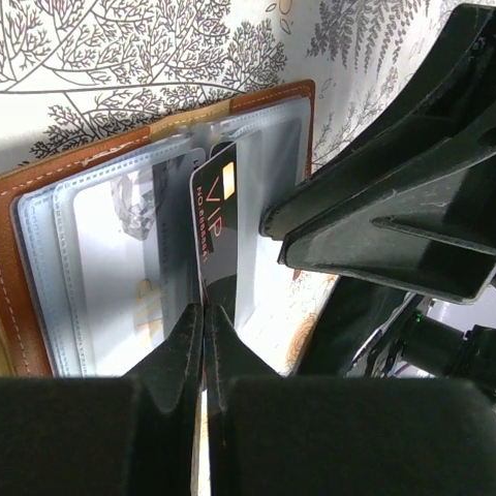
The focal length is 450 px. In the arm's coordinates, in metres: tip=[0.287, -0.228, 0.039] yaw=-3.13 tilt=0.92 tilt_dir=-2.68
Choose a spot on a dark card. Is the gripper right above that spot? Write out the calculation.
Dark card: pixel (212, 181)
Going straight down, the gripper lands at: (166, 287)
Gap right in the image: about 0.019 m
Gap up in the image: about 0.036 m
Image right, in the arm's axes = (cos(yaw), sin(yaw)) = (cos(-3.13), sin(-3.13)) = (-1.000, -0.012)
Image up, in the arm's axes = (-sin(yaw), cos(yaw)) = (0.012, -1.000)
Move = gap right * image right + gap up * image up = 0.019 * (-1.000, -0.012) + 0.036 * (0.012, -1.000) = (-0.019, -0.036) m
Target = tip + move = (0.287, -0.228) + (-0.019, -0.036) = (0.268, -0.264) m
Length of the move = sqrt((-0.019)^2 + (-0.036)^2) = 0.041 m
Lined up (within 0.02 m)? 0.041 >= 0.02, so no
